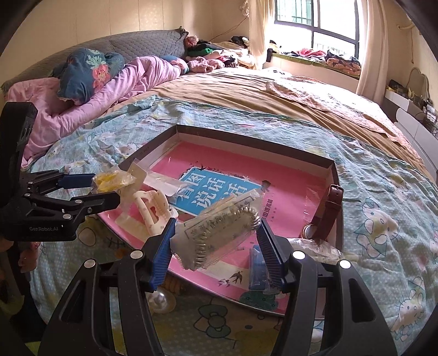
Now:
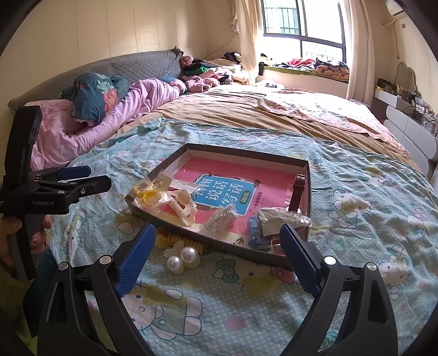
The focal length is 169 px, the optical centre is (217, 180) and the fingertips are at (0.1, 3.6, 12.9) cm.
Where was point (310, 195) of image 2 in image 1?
[342, 214]
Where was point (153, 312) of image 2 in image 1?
out of view
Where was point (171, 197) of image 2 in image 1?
[142, 200]
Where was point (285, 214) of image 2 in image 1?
[313, 250]
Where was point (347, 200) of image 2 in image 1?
[377, 219]
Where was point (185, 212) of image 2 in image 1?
[157, 229]
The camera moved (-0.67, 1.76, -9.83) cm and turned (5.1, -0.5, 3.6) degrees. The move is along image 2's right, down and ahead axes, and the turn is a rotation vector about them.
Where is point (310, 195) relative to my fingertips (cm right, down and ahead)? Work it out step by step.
Match in image 1: (342, 214)
Lens distortion: too large to triangulate
Depth by eye: about 24.3 cm
Right of the camera: about 15.2 cm
Down from the camera: about 2.5 cm
From the fingertips = (right, down, depth) - fingertips = (15.2, 2.5, 24.3) - (0.1, 3.6, 12.9) = (15.1, -1.1, 11.4) cm
Is that point where the fingertips would close? no
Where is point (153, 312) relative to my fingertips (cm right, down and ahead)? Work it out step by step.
Match in image 1: out of view, so can't triangulate
Depth by eye: about 14.7 cm
Right of the camera: about -7.7 cm
Down from the camera: about 16.1 cm
From the fingertips = (right, down, depth) - fingertips = (-7.7, 16.1, 14.7) - (0.1, 3.6, 12.9) = (-7.8, 12.5, 1.8) cm
Is that point where the fingertips would close? no
